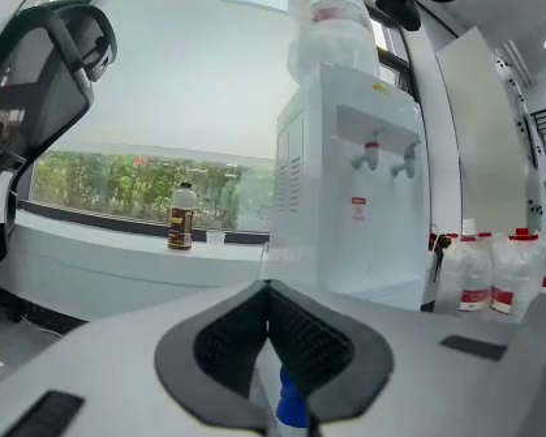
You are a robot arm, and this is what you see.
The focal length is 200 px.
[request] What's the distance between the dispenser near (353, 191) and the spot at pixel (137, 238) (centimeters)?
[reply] 80.9 centimeters
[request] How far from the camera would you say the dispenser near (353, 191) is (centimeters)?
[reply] 35.0 centimeters
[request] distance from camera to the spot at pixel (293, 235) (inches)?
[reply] 15.8 inches
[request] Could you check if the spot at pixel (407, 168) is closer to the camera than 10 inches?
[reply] no
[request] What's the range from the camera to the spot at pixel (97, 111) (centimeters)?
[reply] 73.4 centimeters
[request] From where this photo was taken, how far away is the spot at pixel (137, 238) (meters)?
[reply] 0.721 meters
